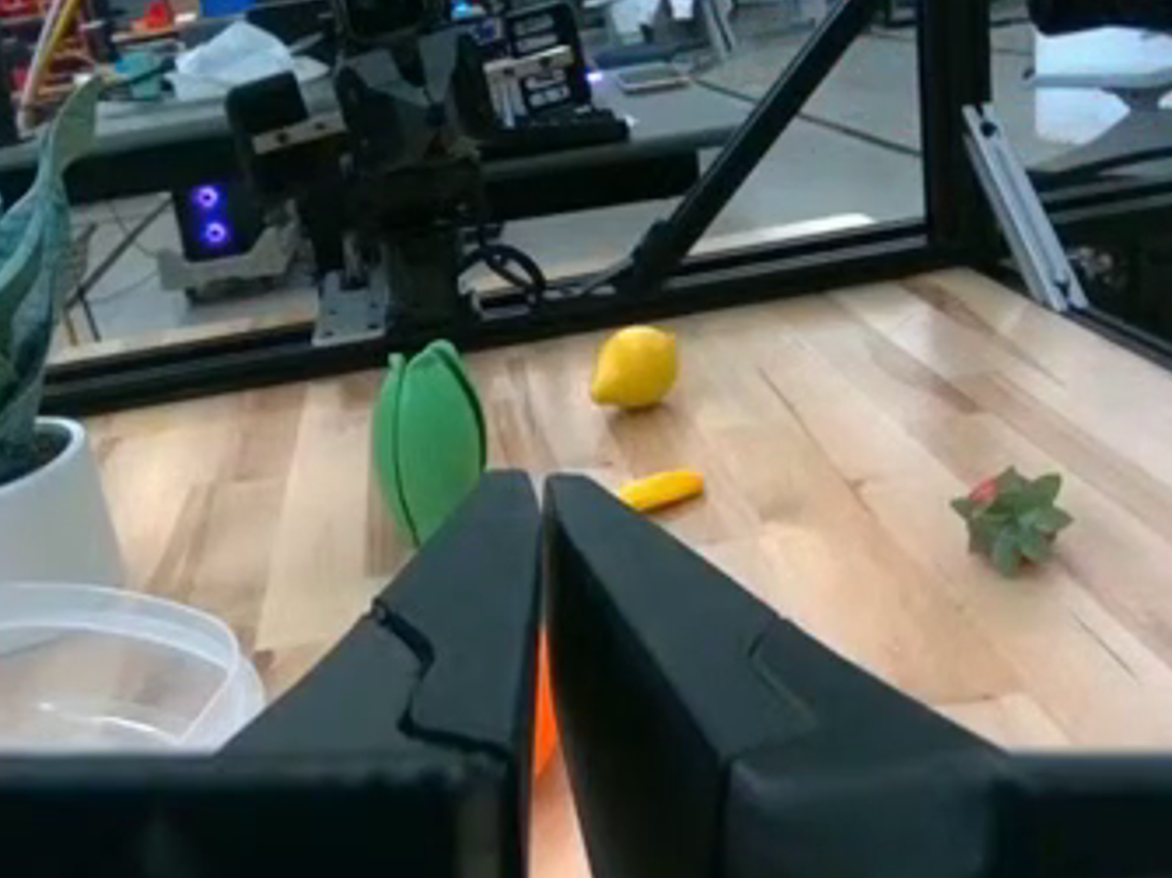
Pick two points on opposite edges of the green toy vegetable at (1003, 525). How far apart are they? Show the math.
True span ≈ 3.4 cm
Edge pixels: (970, 543), (1055, 500)
Span in pixels = √((1055 − 970)² + (543 − 500)²) = 95 px
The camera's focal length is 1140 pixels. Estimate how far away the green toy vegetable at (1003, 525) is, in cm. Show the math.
Distance = focal length × true span / span in pixels = 1140 × 3.4 / 95 = 40.8 cm
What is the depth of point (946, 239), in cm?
70.9
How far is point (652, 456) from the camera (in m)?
0.54
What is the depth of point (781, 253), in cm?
74.6
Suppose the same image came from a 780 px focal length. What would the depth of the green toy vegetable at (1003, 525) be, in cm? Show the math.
Distance = focal length × true span / span in pixels = 780 × 3.4 / 95 = 27.9 cm
